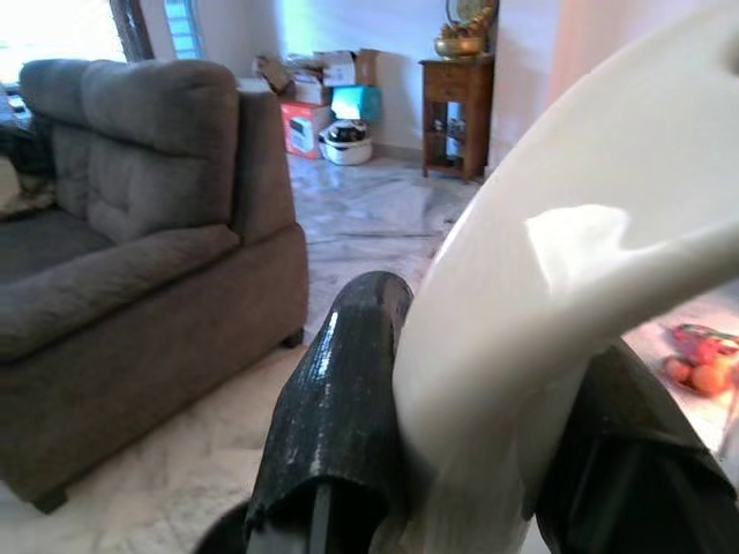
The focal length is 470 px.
The front-to-back separation from pixel <434, 495> back to pixel <95, 308> is 0.895 m.
Comparing pixel <475, 502> with pixel <121, 281>, the nearer to the camera is pixel <475, 502>.
In this photo, of pixel <50, 418> and pixel <408, 514>, the more distant one is pixel <50, 418>.
The range from the camera to pixel <550, 448> is 0.061 m.
Pixel <475, 502> lies at a distance from pixel <434, 495> of about 0.006 m.
distance from pixel <550, 448> to pixel <50, 418> is roughly 1.160 m
Pixel <408, 514> lies at a distance from pixel <121, 281> of about 1.066 m.
